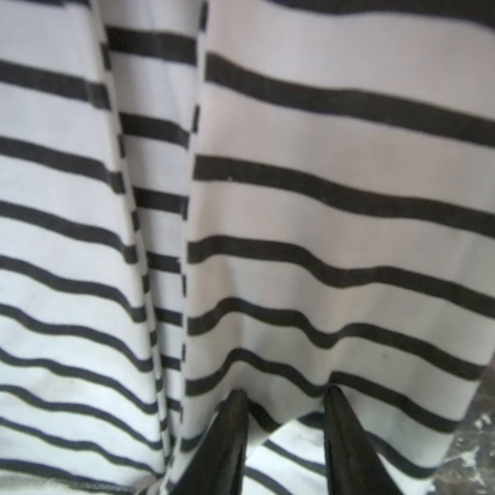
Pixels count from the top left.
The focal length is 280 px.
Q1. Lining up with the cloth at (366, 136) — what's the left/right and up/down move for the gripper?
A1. That's 0.019 m right and 0.080 m up.

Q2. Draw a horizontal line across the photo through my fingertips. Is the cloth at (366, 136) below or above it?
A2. The cloth at (366, 136) appears above the fingertips in the photo.

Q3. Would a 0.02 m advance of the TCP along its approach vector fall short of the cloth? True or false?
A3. false

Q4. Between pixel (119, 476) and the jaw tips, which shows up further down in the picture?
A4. Pixel (119, 476) is further down in the picture.

